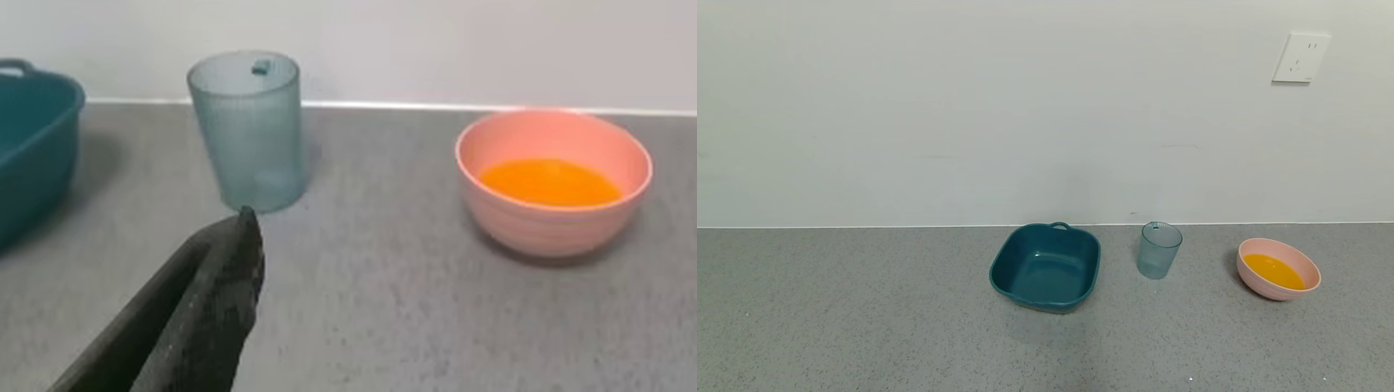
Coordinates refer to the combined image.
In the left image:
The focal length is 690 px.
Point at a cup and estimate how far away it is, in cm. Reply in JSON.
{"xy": [246, 130], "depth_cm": 51.6}
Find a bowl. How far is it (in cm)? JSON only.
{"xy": [551, 183], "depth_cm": 56.9}
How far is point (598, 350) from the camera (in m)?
0.462
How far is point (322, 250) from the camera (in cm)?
53.6
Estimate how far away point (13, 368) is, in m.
0.437
